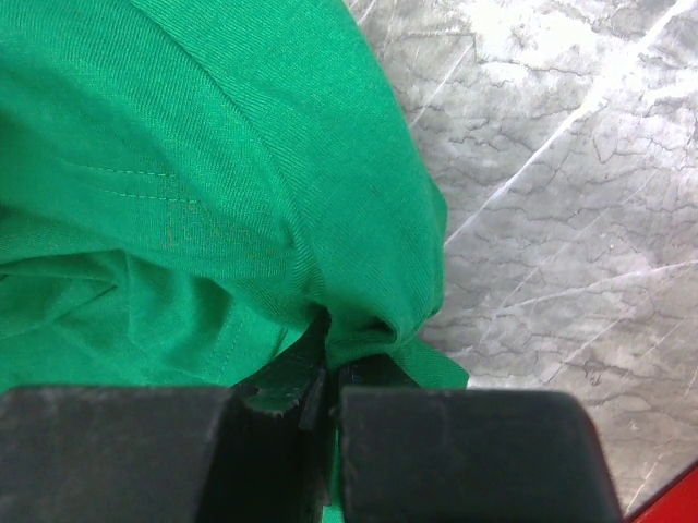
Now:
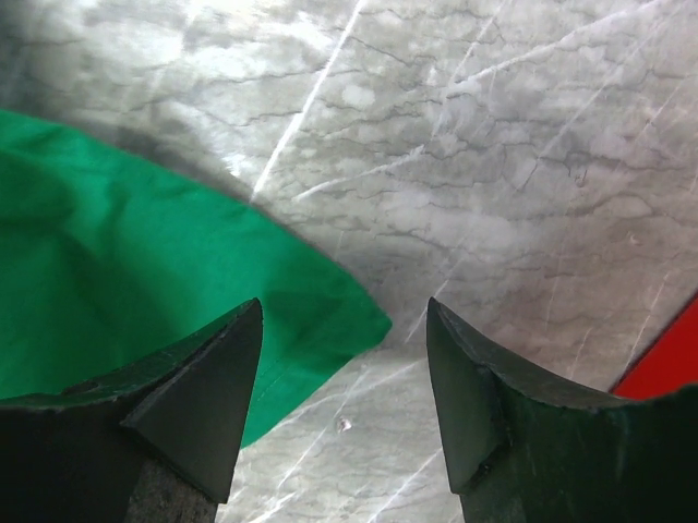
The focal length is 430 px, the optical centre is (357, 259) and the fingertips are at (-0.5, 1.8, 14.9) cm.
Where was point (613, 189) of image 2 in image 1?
[621, 389]
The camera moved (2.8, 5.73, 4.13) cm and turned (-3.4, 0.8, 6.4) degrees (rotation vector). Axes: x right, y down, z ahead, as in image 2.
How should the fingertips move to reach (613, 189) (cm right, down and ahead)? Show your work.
In image 1: (621, 389)
Lens distortion: small
Corrected for the turn = (621, 389) rotated by (3.4, -0.8, -6.4) degrees = (620, 332)
Parallax in y = 332 - 189 = 143 px
Pixels from centre = 332 - 259 = 73 px
Depth = (focal length × move down - pixels from centre × move ahead) / parallax = (430 × 5.73 - 73 × 4.13) / 143 = (2463.9 - 301.49) / 143 = 2162.41 / 143 = 15.1 cm
Right of the camera = (x - centre x) × depth / focal length = (613 - 357) × 15.1 / 430 = 9.0 cm
Down from the camera = (y - centre y) × depth / focal length = (189 - 259) × 15.1 / 430 = -2.5 cm
From the fingertips = (right, down, depth) - fingertips = (9.0, -2.5, 15.1) - (-0.5, 1.8, 14.9) = (9.5, -4.3, 0.2) cm
Between the fingers? no
